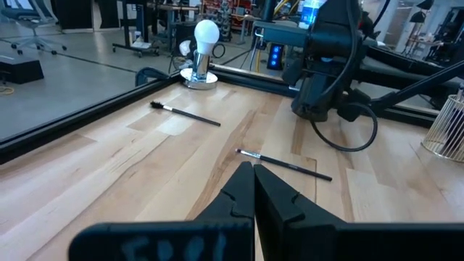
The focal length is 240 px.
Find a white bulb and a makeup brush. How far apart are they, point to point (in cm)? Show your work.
White bulb: at (206, 30), depth ≈ 53.7 cm
Makeup brush: at (156, 105), depth ≈ 45.9 cm
Gap in the image plane ≈ 20.3 cm
Depth gap = 53.7 − 45.9 = 7.8 cm
Total distance = √(gap in the image plane² + depth gap²) = √(20.3² + 7.8²) = 21.7 cm
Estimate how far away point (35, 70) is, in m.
2.547
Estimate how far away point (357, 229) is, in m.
0.036
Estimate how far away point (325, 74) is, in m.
0.378
